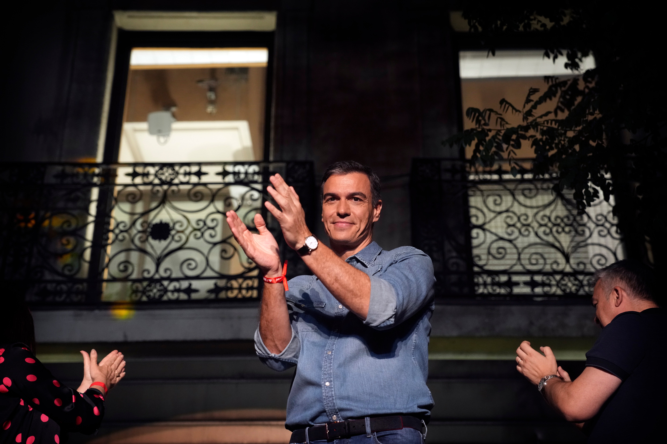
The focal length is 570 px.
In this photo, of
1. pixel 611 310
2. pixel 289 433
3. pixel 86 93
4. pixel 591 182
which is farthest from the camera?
pixel 86 93

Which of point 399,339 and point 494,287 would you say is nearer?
point 399,339

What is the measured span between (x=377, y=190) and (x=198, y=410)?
15.3ft

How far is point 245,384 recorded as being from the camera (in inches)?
247

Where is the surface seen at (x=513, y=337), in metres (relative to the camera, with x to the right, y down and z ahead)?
(1.93, 1.24, 6.07)

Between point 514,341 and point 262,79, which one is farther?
point 262,79

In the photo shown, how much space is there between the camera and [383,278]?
1973mm

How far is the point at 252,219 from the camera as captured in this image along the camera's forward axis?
7016 millimetres

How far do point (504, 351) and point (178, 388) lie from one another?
3692mm

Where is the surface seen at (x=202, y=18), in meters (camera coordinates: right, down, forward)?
(-1.95, -3.05, 8.45)

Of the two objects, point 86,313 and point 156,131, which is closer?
point 86,313

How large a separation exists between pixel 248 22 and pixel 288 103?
174 cm

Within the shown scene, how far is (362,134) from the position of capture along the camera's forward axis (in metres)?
7.55

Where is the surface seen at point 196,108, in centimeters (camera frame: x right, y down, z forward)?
(-199, -165, 820)

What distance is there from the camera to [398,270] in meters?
1.99

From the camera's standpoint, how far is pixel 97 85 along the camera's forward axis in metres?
7.80

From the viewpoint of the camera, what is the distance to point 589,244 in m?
6.11

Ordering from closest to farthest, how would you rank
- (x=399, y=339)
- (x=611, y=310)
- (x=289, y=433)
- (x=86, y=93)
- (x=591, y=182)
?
(x=399, y=339)
(x=611, y=310)
(x=591, y=182)
(x=289, y=433)
(x=86, y=93)

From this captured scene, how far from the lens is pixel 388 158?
24.2 feet

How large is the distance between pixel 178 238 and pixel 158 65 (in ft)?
10.4

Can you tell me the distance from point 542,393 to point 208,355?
4662mm

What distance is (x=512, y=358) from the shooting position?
6.43 metres

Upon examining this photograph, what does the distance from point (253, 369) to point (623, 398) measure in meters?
4.73
